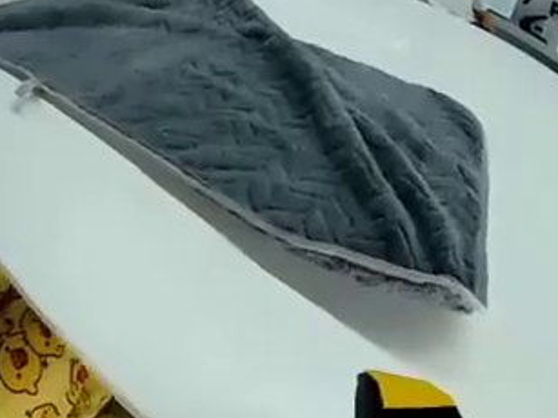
What distance separates the spot at (140, 271) from the spot at (217, 357) (mm)? Tell me briefly. -> Approximately 61 mm.
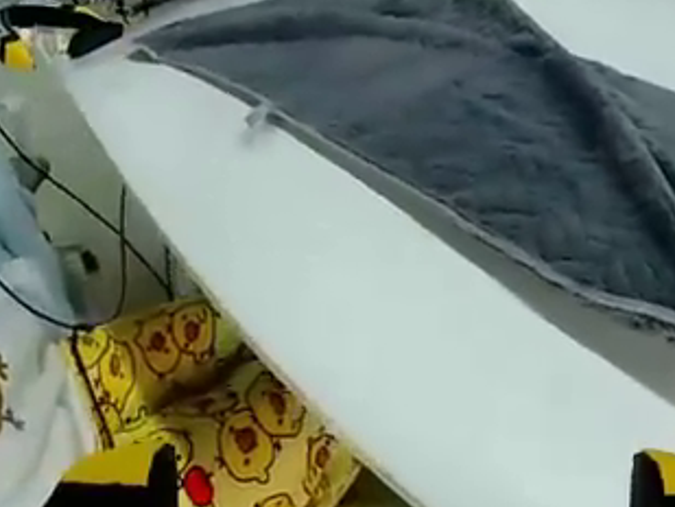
What distance separates the spot at (92, 121) from the spot at (285, 296) (mm)? Tell me briefly. -> Approximately 324 mm.
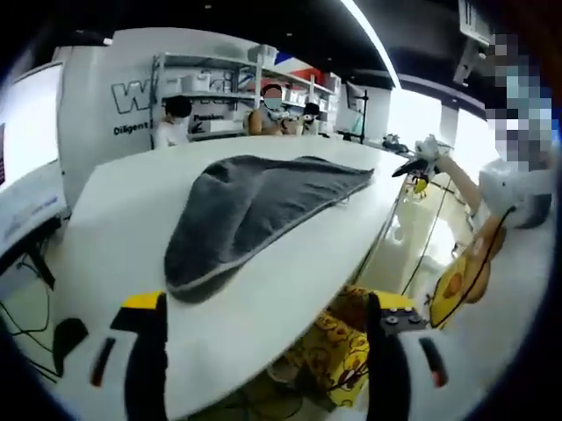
What distance separates the spot at (363, 260) from the spot at (351, 346) (mm)? Tell me briefly. -> Approximately 245 mm.
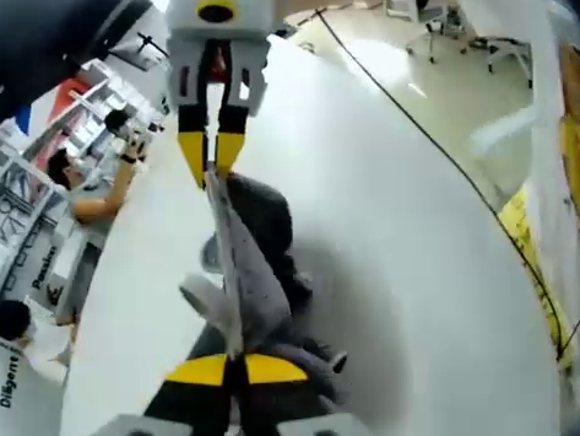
What distance separates the spot at (343, 232) from the spot at (339, 58) (mm)? Tell me briefly. -> Approximately 3191 mm.
